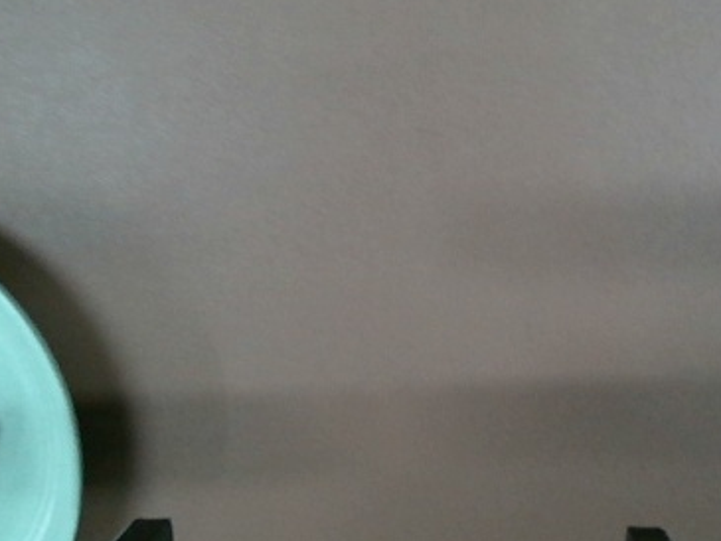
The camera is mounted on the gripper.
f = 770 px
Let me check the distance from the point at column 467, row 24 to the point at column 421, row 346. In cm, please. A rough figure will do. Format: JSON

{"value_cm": 12}

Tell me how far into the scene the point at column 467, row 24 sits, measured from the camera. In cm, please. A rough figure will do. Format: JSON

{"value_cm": 28}

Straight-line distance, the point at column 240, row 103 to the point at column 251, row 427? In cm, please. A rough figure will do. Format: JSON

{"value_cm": 13}

